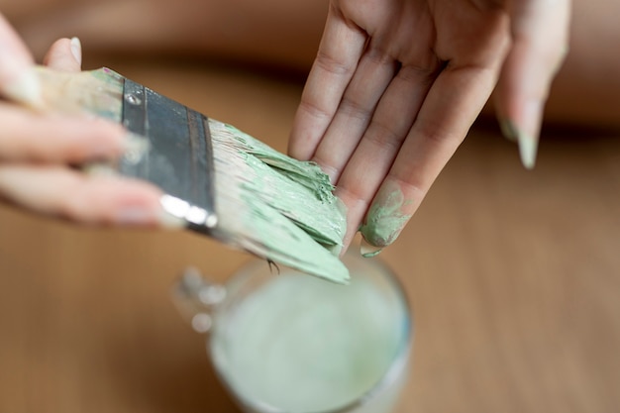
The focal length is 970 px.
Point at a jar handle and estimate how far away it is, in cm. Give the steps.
Location: (197, 299)
Endpoints: (189, 267), (205, 333)
Size in pixels = √((205 − 189)² + (333 − 267)²) = 68 px
Real size ≈ 3.1 cm
Depth = focal length × real size ÷ size in pixels = 970 × 3.1 ÷ 68 = 44.2 cm
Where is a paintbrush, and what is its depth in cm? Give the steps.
Location: (211, 171)
Endpoints: (39, 67), (348, 272)
Size in pixels = √((348 − 39)² + (272 − 67)²) = 371 px
Real size ≈ 12.0 cm
Depth = focal length × real size ÷ size in pixels = 970 × 12.0 ÷ 371 = 31.4 cm
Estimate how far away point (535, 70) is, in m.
0.29
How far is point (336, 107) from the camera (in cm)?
38.5
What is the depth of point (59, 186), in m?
0.27
